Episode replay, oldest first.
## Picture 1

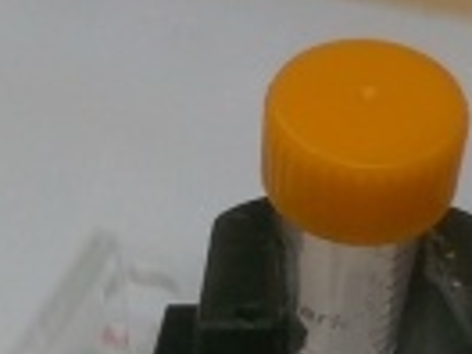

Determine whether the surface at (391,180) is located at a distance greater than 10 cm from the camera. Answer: nope
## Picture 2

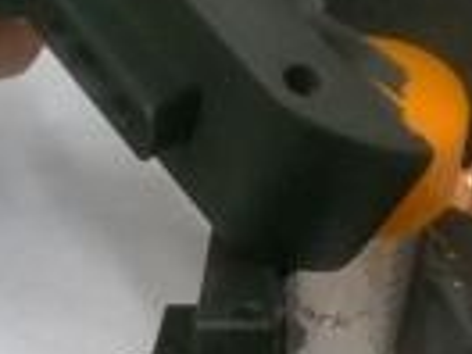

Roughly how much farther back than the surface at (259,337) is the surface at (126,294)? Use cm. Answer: approx. 19.6 cm
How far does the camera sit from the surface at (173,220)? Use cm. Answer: approx. 29.1 cm
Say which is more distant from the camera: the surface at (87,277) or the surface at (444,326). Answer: the surface at (87,277)
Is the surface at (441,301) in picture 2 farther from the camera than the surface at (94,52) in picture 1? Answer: nope
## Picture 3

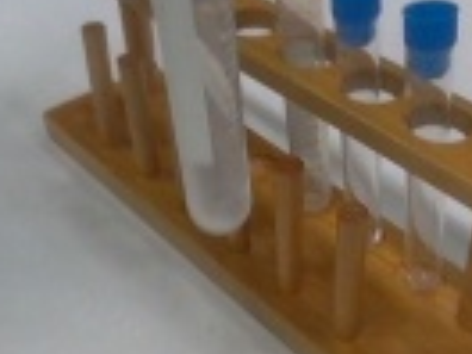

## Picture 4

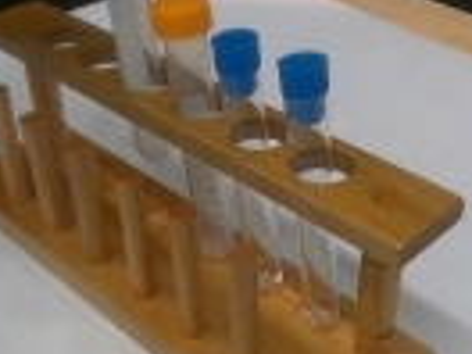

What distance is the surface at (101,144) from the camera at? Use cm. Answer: approx. 43.9 cm
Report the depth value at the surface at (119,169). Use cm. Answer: approx. 38.3 cm
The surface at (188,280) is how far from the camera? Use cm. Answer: approx. 27.8 cm
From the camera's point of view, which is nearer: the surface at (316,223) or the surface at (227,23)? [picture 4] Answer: the surface at (316,223)
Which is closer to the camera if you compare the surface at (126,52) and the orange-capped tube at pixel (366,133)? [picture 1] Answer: the orange-capped tube at pixel (366,133)
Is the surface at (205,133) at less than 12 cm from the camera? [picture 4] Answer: nope
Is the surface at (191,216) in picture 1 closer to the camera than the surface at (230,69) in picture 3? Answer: nope
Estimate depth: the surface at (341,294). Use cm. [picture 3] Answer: approx. 25.3 cm
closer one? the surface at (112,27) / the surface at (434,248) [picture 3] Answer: the surface at (434,248)
